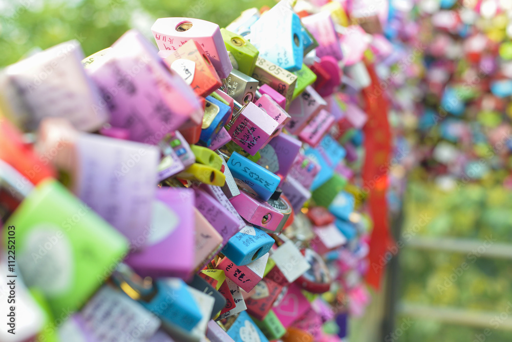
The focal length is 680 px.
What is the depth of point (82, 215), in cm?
24.8
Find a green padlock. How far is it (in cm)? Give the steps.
Position in the image: (240, 51)
Endpoints: (225, 28), (254, 70)
Size in pixels = √((254 - 225)² + (70 - 28)²) = 51 px
Physical size ≈ 3.0 cm
Distance from the camera = focal length · physical size / size in pixels = 680 · 3.0 / 51 = 40.0 cm
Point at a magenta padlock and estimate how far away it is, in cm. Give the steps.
Position in the image: (144, 90)
Endpoints: (108, 54), (178, 127)
Size in pixels = √((178 - 108)² + (127 - 54)²) = 101 px
Physical size ≈ 4.2 cm
Distance from the camera = focal length · physical size / size in pixels = 680 · 4.2 / 101 = 28.3 cm
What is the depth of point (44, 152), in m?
0.254
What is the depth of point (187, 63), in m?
0.347
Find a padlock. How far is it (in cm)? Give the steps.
Position in the image: (72, 244)
Endpoints: (34, 188), (88, 297)
Size in pixels = √((88 - 34)² + (297 - 188)²) = 122 px
Physical size ≈ 4.4 cm
Distance from the camera = focal length · physical size / size in pixels = 680 · 4.4 / 122 = 24.5 cm
